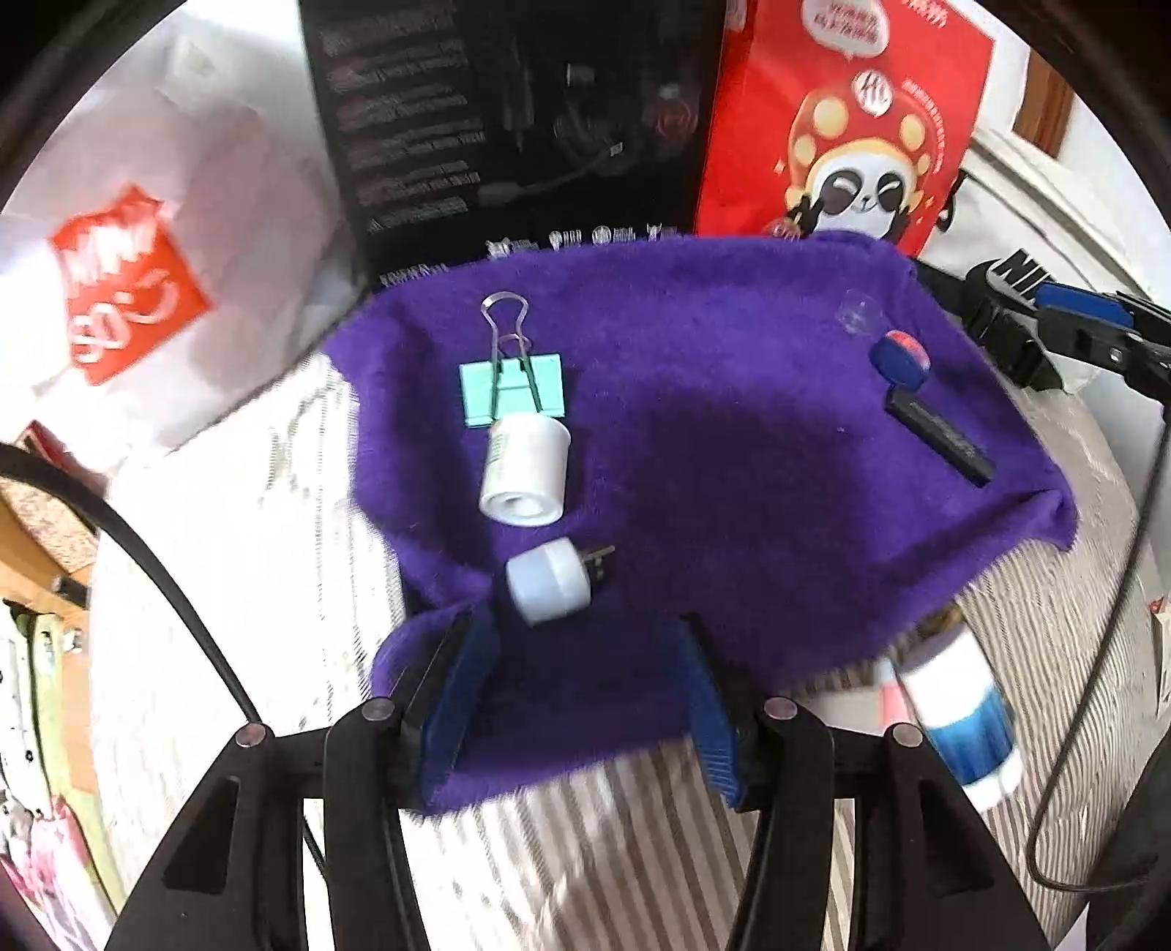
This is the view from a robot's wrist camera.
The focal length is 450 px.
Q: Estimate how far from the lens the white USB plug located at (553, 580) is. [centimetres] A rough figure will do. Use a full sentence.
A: The distance from the camera to the white USB plug located at (553, 580) is 14 centimetres.
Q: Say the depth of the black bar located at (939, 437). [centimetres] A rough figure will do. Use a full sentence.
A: In this image, the depth of the black bar located at (939, 437) is roughly 18 centimetres.
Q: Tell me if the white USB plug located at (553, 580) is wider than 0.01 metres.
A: Yes.
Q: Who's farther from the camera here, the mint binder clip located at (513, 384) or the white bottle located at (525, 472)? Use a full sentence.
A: Of the pair the mint binder clip located at (513, 384) and the white bottle located at (525, 472), the one farther out is the mint binder clip.
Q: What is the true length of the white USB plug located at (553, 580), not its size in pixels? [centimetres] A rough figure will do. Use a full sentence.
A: Along its longest axis, the white USB plug located at (553, 580) measures 3 centimetres.
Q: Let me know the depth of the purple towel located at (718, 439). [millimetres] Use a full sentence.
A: The estimated depth of the purple towel located at (718, 439) from the camera is 186 millimetres.
